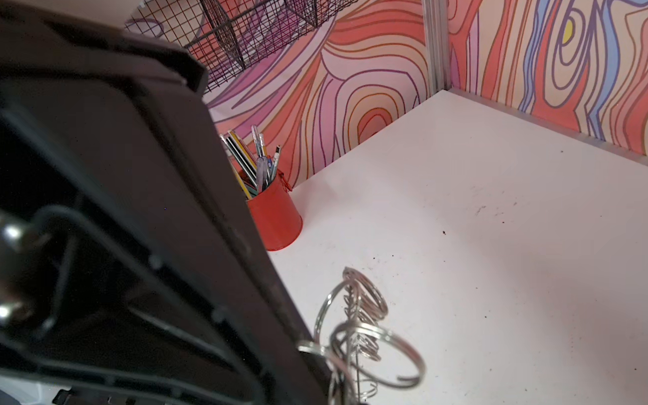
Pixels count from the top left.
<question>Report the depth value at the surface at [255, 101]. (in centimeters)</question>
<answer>65.3</answer>
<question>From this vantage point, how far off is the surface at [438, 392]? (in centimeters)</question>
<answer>35.0</answer>
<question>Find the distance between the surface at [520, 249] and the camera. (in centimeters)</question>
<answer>43.7</answer>
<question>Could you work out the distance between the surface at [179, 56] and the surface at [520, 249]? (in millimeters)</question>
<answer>461</answer>
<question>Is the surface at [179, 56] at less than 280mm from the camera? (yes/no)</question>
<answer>yes</answer>
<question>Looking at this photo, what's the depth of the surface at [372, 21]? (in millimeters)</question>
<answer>690</answer>
